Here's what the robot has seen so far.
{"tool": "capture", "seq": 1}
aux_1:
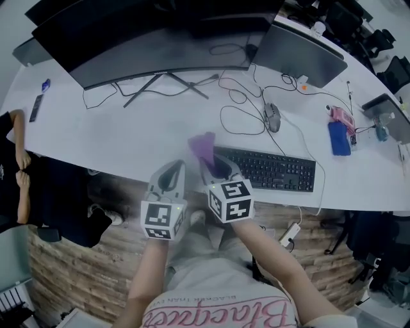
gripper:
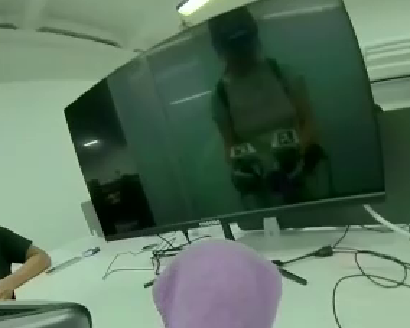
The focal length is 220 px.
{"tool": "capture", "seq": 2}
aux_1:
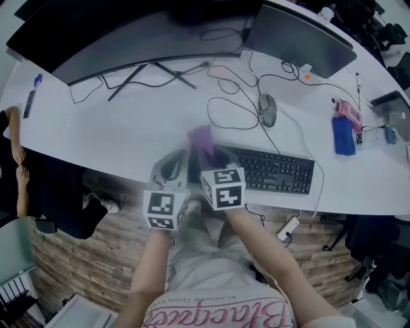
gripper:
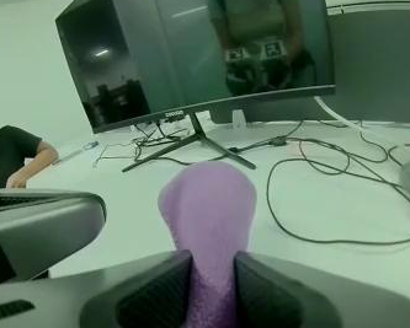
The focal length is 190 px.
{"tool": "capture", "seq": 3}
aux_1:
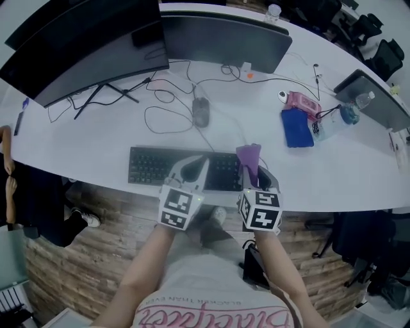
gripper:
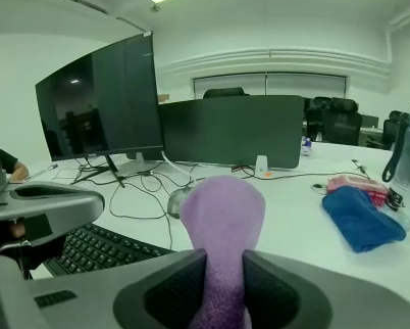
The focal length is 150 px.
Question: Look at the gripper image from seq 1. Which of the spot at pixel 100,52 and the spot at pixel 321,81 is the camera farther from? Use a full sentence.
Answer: When the spot at pixel 100,52 and the spot at pixel 321,81 are compared by camera distance, the farther is the spot at pixel 100,52.

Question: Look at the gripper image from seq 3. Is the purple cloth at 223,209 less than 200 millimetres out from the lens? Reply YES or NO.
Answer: YES.

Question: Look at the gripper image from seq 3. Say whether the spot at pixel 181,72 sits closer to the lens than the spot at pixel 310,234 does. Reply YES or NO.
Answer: NO.

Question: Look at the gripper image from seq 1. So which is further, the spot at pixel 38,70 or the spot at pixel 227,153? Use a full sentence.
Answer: Of the spot at pixel 38,70 and the spot at pixel 227,153, the one farther from the camera is the spot at pixel 38,70.

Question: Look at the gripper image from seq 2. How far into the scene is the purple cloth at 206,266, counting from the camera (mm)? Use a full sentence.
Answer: The camera's distance to the purple cloth at 206,266 comes out to 96 millimetres.

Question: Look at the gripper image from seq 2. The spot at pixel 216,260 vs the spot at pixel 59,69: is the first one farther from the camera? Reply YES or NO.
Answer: NO.

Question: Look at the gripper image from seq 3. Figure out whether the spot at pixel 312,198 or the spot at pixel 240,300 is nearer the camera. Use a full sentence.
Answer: Looking at the spot at pixel 240,300 and the spot at pixel 312,198, the camera sits closer to the spot at pixel 240,300.

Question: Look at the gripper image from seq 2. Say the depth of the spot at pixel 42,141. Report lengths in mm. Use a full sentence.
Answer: The distance between the lens and the spot at pixel 42,141 is 833 millimetres.

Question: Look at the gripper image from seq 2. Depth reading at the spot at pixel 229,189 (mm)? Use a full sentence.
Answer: The photo places the spot at pixel 229,189 at a depth of 120 millimetres.

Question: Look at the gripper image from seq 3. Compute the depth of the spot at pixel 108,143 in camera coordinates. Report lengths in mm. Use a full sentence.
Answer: The camera sees the spot at pixel 108,143 at a depth of 518 millimetres.

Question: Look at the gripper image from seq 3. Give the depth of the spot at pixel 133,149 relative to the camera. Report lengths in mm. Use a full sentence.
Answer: In camera coordinates, the spot at pixel 133,149 has a depth of 512 millimetres.

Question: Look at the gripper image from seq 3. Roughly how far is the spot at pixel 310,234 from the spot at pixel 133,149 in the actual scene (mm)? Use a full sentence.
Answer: As the crow flies, the spot at pixel 310,234 to the spot at pixel 133,149 is 549 millimetres.

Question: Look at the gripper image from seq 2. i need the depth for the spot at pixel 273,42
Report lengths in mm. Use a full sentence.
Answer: The range from the camera to the spot at pixel 273,42 is 255 millimetres.

